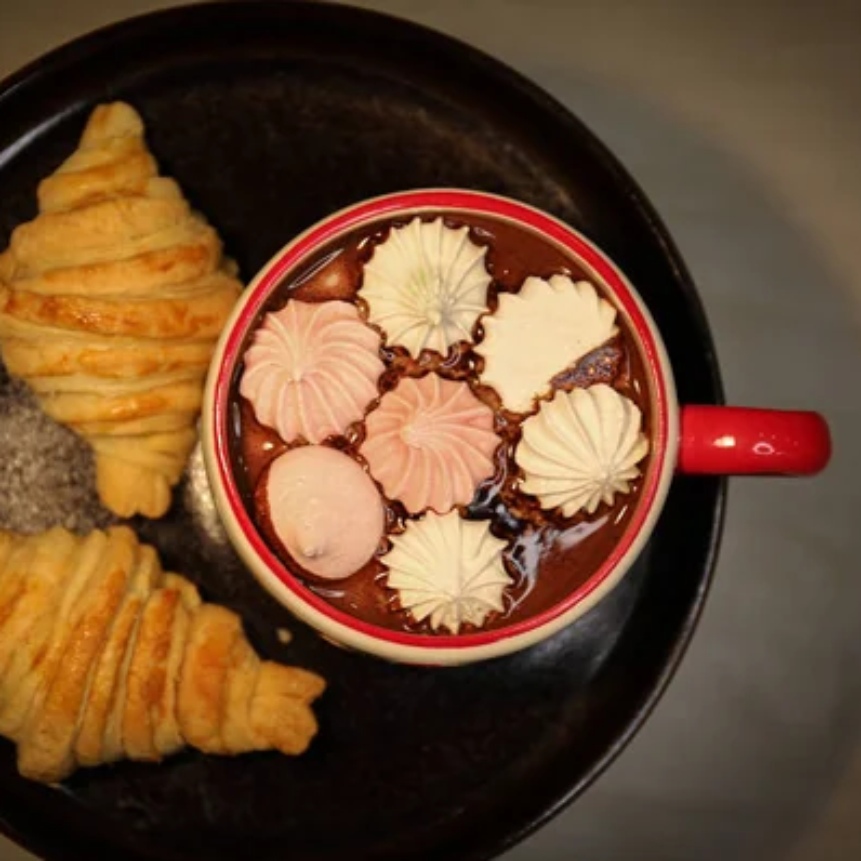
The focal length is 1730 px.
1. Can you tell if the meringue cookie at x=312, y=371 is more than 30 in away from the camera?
No.
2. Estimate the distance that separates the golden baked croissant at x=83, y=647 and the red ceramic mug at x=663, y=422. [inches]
~5.0 in.
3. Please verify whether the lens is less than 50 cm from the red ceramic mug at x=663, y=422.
Yes.
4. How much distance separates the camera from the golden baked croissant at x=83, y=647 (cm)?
~35.6 cm.
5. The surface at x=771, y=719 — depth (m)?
~0.420 m.
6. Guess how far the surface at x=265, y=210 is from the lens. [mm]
~382 mm.
